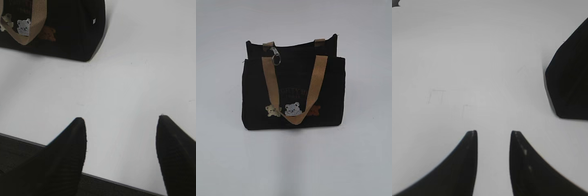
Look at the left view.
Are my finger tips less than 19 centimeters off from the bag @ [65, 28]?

No.

